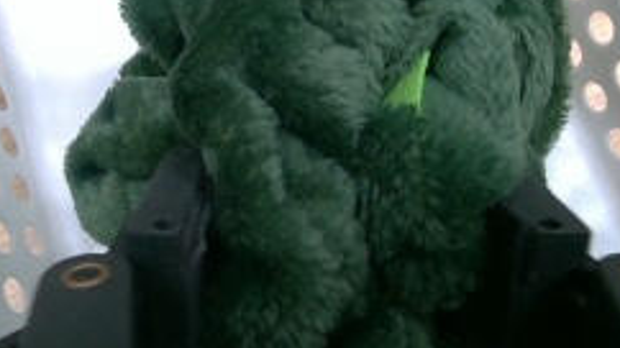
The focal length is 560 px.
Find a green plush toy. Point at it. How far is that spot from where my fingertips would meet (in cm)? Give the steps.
Where the fingertips would meet: at (322, 180), depth ≈ 11.2 cm
Green plush toy: at (349, 62), depth ≈ 7.9 cm
Ahead = object depth − fingertip depth = 7.9 − 11.2 = -3.3 cm
Right of the fingertips ≈ 0.1 cm
Down from the fingertips ≈ -1.9 cm
Distance = √(ahead² + right² + down²) = √((-3.3)² + 0.1² + (-1.9)²) = 3.8 cm
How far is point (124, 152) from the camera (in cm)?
10.7
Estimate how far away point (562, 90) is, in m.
0.142
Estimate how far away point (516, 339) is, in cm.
7.0
